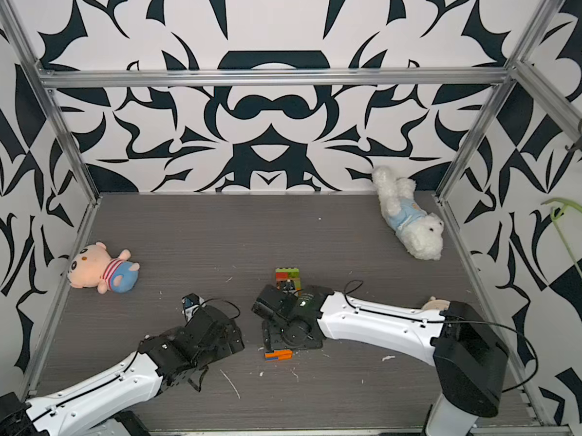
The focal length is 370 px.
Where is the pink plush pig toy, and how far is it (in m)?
(90, 265), 0.949 m
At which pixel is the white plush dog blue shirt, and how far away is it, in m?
(420, 230), 1.020 m
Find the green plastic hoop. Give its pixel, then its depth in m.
(555, 212), 0.805 m
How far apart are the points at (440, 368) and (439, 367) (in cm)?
0.2
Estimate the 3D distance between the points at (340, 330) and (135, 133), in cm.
84.2
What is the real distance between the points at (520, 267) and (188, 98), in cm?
96.8
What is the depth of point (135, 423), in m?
0.68
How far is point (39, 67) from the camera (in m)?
0.92
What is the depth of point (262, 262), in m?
1.06
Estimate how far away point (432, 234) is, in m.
1.01
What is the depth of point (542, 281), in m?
0.86
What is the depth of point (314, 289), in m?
0.63
